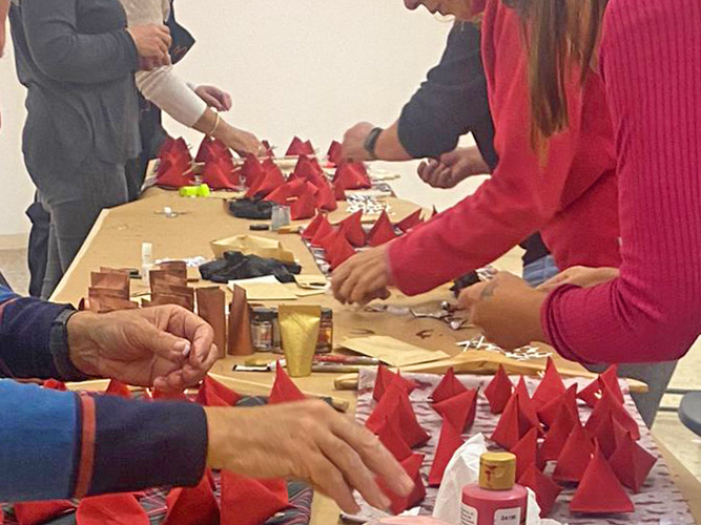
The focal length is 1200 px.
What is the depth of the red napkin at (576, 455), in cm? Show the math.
Opposite edges: (586, 428), (560, 483)
Real size: about 8.1 cm
Size in pixels = sqrt((586 - 560)^2 + (483 - 428)^2) = 61 px
Distance = focal length * real size / size in pixels = 1200 * 8.1 / 61 = 159.3 cm
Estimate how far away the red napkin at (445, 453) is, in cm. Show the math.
Opposite edges: (452, 421), (435, 487)
Real size: about 9.4 cm
Size in pixels = sqrt((452 - 435)^2 + (487 - 421)^2) = 68 px
Distance = focal length * real size / size in pixels = 1200 * 9.4 / 68 = 165.9 cm
